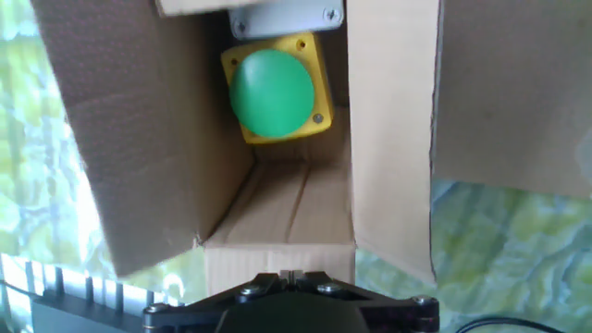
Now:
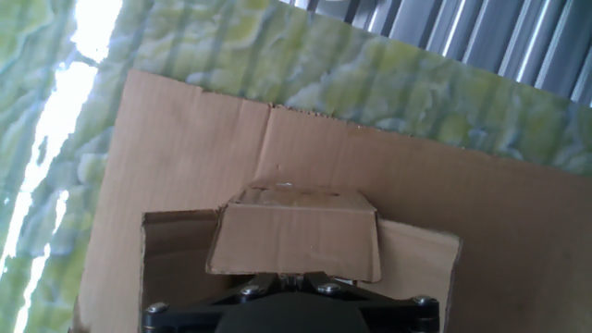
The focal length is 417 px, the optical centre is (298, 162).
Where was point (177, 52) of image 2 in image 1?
out of view
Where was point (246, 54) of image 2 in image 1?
out of view
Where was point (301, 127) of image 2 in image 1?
hidden
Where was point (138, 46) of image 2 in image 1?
out of view
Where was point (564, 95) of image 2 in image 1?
out of view
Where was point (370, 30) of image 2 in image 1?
out of view
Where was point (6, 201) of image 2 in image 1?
out of view
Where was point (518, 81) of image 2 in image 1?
out of view
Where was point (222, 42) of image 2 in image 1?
out of view
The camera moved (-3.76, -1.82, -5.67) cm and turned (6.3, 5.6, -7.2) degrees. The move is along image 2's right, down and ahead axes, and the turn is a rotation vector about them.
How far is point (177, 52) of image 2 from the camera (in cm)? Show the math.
Same point in image 1: out of view, so can't triangulate
Estimated depth ~ 41.6 cm
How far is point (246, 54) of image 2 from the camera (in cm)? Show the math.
Same point in image 1: out of view, so can't triangulate
Estimated depth ~ 41.4 cm
